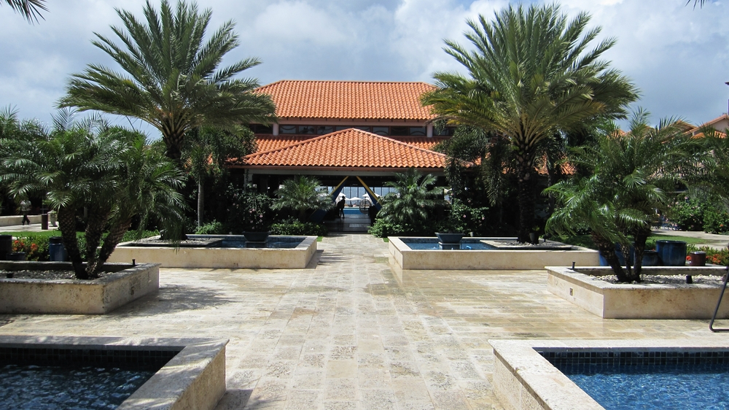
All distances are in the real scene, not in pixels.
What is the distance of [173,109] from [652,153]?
12834mm

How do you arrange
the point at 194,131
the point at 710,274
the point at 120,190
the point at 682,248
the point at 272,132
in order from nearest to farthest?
the point at 120,190 < the point at 710,274 < the point at 682,248 < the point at 194,131 < the point at 272,132

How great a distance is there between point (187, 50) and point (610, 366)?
15.0m

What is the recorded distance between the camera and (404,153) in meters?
22.8

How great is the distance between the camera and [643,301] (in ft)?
25.1

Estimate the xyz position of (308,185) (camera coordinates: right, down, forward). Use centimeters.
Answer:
(-235, -80, 2058)

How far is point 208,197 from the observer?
21.2 metres

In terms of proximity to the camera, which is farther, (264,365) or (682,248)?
(682,248)

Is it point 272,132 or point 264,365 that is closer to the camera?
point 264,365

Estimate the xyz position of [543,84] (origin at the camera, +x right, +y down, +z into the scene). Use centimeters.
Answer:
(487, -328, 1348)

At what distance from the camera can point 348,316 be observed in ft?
24.8

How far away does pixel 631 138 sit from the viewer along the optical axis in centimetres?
847

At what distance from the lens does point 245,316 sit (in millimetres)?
7438

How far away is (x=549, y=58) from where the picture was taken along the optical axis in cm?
1369

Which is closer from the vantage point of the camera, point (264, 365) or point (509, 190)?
point (264, 365)

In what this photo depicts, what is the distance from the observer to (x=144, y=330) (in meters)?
6.66

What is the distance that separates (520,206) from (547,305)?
6.82 metres

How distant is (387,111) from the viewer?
91.9 ft

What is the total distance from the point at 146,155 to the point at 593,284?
26.0ft

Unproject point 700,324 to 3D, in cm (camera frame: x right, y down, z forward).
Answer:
(499, 177, 736)

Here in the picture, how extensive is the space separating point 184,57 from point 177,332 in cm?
1158

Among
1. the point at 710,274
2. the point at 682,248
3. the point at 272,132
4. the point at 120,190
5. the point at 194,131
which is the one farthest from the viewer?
the point at 272,132

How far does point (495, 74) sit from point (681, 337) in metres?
10.0
